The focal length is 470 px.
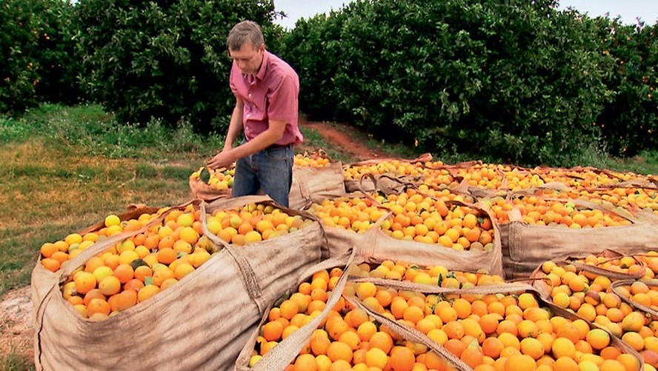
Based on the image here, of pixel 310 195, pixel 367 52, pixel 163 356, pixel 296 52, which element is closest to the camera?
pixel 163 356

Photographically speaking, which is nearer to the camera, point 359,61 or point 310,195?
point 310,195

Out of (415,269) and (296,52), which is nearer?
(415,269)

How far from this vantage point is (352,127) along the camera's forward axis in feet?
41.3

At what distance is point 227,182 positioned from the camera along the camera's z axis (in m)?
4.57

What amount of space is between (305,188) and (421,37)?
5.78 meters

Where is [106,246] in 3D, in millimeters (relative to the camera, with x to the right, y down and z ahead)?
(-1152, 318, 2439)

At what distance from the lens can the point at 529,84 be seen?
28.3 ft

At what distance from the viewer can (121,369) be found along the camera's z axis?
201 centimetres

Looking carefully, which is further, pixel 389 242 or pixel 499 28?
pixel 499 28

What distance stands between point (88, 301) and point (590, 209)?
3.64 m

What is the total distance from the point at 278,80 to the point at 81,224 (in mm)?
3321

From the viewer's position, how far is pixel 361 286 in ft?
7.57

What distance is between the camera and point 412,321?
2117 mm

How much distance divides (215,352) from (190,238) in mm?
647

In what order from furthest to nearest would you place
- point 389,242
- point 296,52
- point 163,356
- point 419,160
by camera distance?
1. point 296,52
2. point 419,160
3. point 389,242
4. point 163,356

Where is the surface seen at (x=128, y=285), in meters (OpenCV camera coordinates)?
(-0.92, 0.46, 2.17)

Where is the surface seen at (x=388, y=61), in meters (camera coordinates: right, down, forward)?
(1.31, -2.72, 10.35)

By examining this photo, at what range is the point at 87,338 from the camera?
1964 millimetres

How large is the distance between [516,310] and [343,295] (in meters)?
0.80

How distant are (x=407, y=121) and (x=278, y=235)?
7.27m

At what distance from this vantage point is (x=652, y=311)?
2203 millimetres

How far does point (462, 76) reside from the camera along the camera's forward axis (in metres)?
8.51
